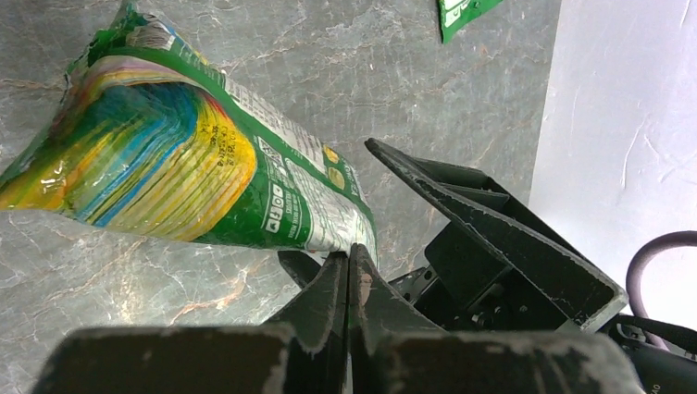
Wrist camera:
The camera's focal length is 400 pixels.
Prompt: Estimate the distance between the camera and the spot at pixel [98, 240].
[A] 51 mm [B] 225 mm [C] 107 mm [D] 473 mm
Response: [B]

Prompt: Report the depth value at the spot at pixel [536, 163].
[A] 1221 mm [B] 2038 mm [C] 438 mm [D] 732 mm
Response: [D]

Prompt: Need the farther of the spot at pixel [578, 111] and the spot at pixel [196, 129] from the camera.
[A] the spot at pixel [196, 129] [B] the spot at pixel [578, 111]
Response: [B]

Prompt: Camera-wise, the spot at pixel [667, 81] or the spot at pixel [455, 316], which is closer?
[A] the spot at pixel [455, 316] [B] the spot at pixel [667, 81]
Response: [A]

